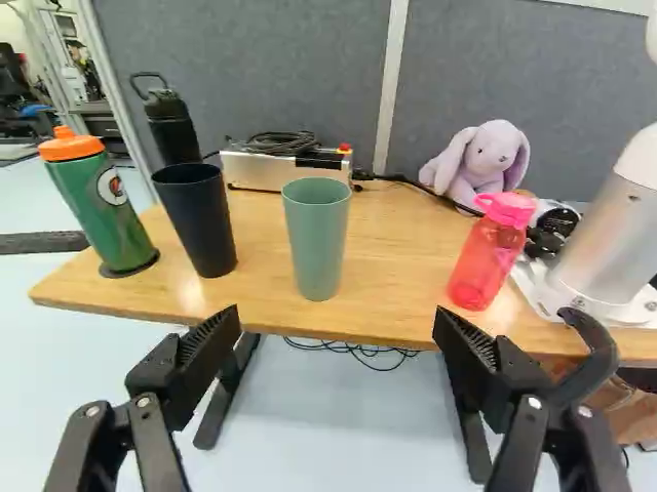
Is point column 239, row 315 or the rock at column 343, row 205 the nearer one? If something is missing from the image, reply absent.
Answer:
absent
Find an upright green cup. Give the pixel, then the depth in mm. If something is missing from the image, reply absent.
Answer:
column 316, row 240, 302 millimetres
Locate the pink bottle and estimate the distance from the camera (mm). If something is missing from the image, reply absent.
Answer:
column 489, row 259, 319 millimetres
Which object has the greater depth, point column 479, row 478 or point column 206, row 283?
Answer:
point column 479, row 478
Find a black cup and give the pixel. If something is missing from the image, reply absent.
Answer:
column 197, row 221
